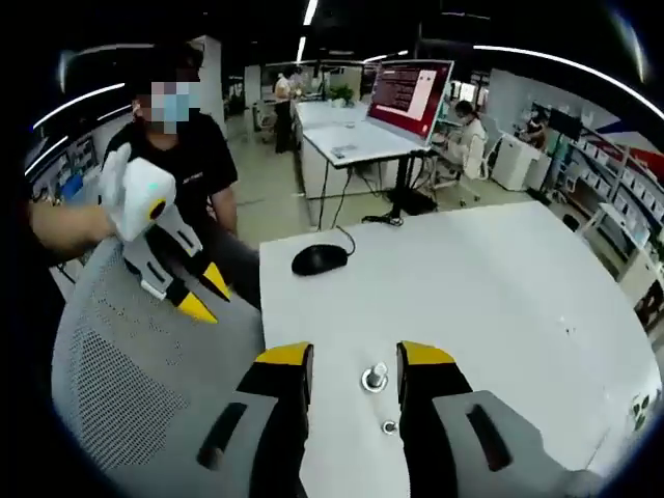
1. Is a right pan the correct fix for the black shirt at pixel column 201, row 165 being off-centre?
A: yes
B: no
B: no
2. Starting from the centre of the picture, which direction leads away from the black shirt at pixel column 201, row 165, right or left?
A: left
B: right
B: right
